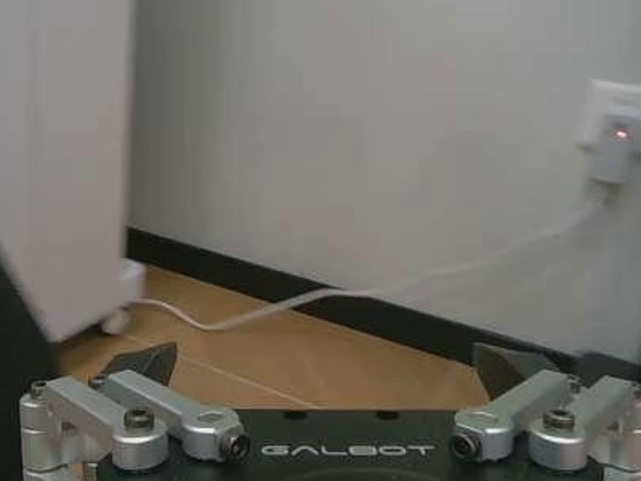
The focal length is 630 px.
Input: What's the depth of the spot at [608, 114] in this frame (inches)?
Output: 31.9in
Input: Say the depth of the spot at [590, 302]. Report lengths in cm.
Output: 87.8cm
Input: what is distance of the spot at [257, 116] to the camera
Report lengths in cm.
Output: 102.3cm
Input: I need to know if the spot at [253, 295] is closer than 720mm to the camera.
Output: no
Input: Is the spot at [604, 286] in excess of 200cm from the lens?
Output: no
